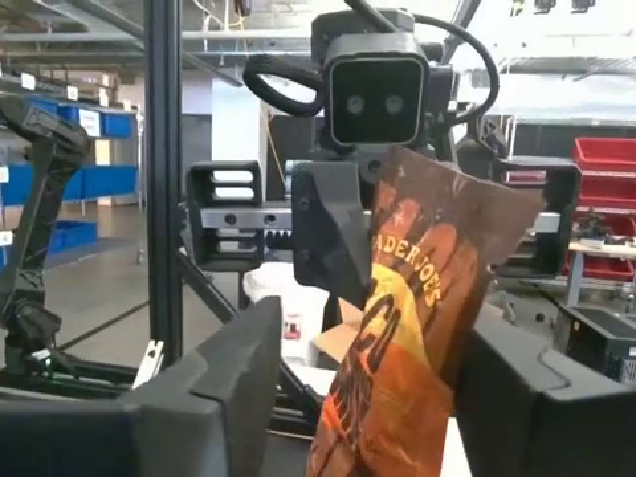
I want to know how far point x=96, y=86 is from the camera.
Options: 8.9 metres | 4.5 metres
4.5 metres
How far apart are point x=96, y=86 and point x=535, y=300 in real space, point to point?
Options: 4.8 metres | 2.4 metres
4.8 metres
Camera distance of point x=309, y=236? A rough figure will do.
0.2 metres
Guess how far point x=535, y=300 is from the lens.
Options: 3.6 metres | 2.2 metres | 5.9 metres
3.6 metres
Length of the straight line joining point x=563, y=240 and point x=591, y=176?
Options: 6.4 metres | 10.3 metres | 4.0 metres | 16.4 metres
4.0 metres
Please identify which of point x=174, y=280 and point x=591, y=176 is nearest the camera.
Options: point x=174, y=280 | point x=591, y=176
point x=174, y=280
